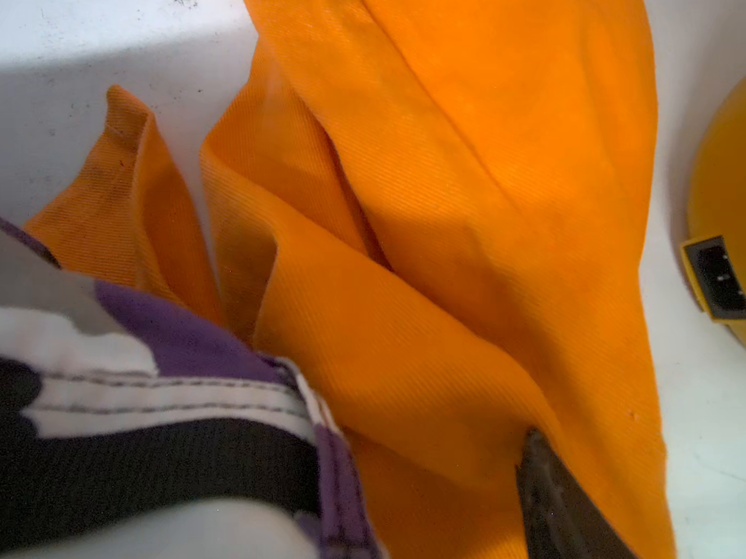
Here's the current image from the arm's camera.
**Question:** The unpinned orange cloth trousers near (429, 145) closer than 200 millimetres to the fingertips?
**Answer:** Yes

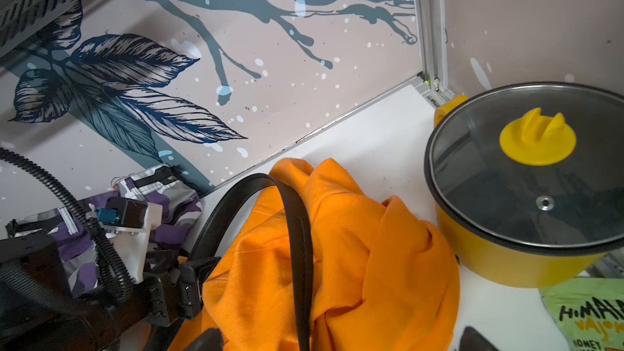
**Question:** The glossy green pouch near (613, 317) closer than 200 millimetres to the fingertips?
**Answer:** No

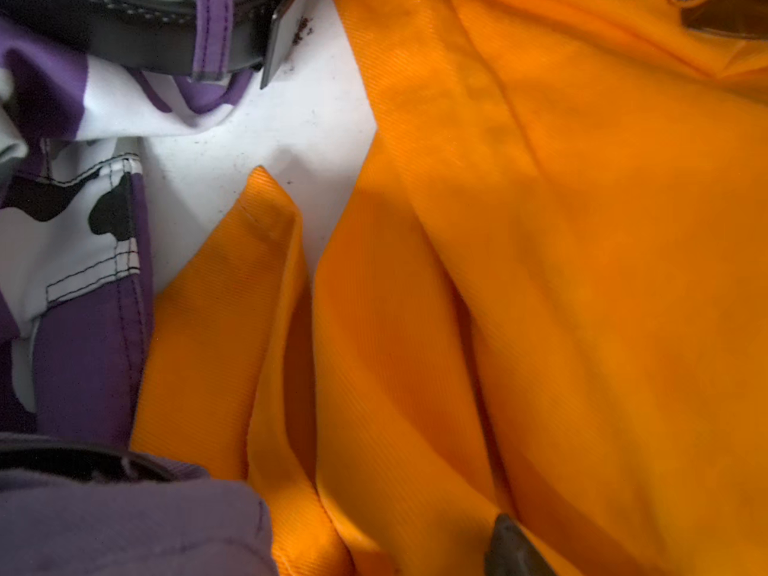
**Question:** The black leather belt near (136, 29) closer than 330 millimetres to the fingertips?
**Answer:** Yes

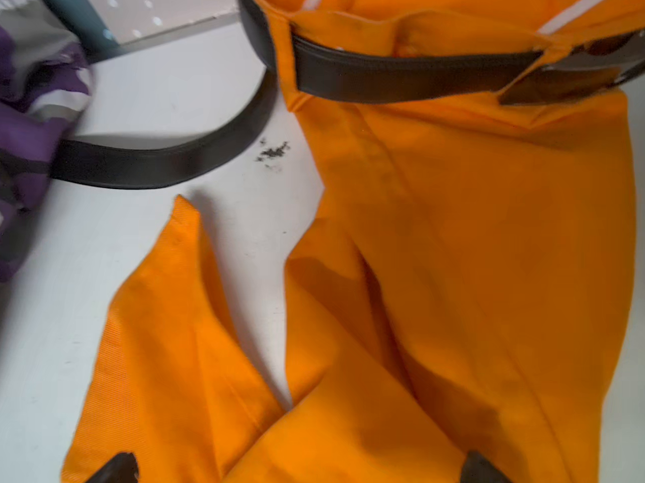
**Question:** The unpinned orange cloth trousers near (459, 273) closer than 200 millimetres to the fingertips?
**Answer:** Yes

